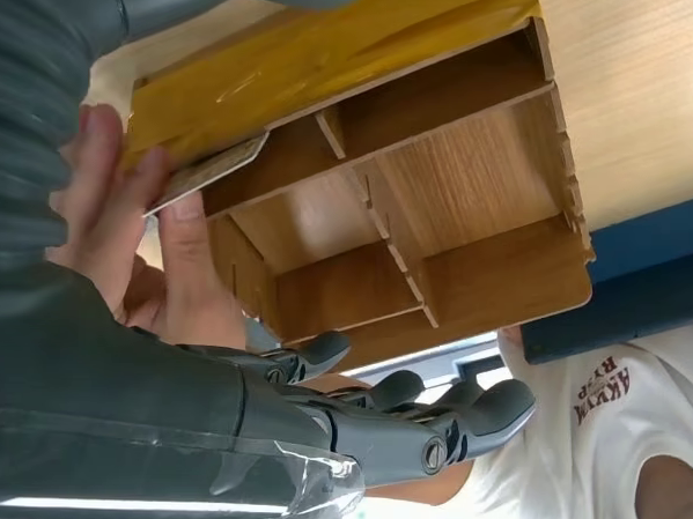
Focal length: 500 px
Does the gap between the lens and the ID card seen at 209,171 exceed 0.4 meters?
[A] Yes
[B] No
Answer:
B
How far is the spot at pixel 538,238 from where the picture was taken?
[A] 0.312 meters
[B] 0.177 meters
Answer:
A
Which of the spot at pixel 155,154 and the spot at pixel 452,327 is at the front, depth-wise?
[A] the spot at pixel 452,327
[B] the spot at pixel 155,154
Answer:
B
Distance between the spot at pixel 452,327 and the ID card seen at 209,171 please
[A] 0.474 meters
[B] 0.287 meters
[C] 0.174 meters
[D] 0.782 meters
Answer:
C
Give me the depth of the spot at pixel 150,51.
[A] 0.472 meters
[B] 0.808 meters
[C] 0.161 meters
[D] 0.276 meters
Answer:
D
